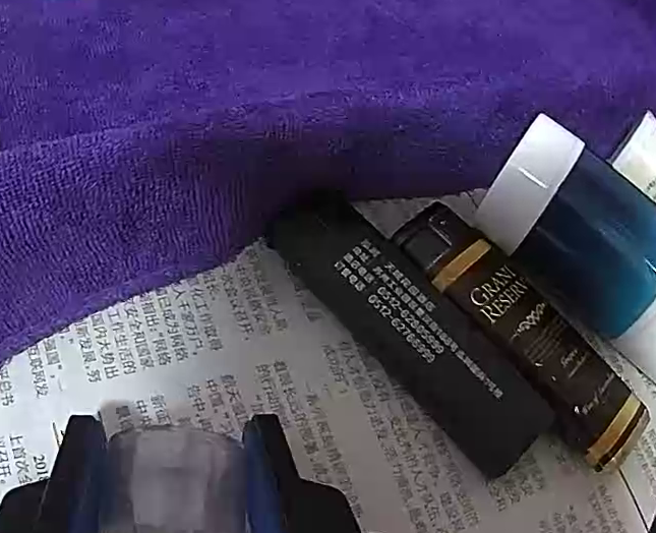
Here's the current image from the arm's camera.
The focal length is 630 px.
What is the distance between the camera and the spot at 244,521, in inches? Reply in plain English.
The picture puts the spot at 244,521 at a depth of 4.3 inches.
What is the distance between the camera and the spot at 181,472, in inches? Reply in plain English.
The picture puts the spot at 181,472 at a depth of 4.2 inches.
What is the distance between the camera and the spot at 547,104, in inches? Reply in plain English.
The picture puts the spot at 547,104 at a depth of 6.1 inches.
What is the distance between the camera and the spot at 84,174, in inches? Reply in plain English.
The picture puts the spot at 84,174 at a depth of 4.4 inches.
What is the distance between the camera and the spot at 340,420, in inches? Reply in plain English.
The picture puts the spot at 340,420 at a depth of 5.3 inches.
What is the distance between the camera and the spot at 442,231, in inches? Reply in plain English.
The picture puts the spot at 442,231 at a depth of 6.1 inches.
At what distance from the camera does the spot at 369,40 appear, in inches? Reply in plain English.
The camera is separated from the spot at 369,40 by 7.9 inches.
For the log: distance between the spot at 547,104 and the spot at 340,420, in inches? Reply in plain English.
The actual distance between the spot at 547,104 and the spot at 340,420 is close to 3.8 inches.
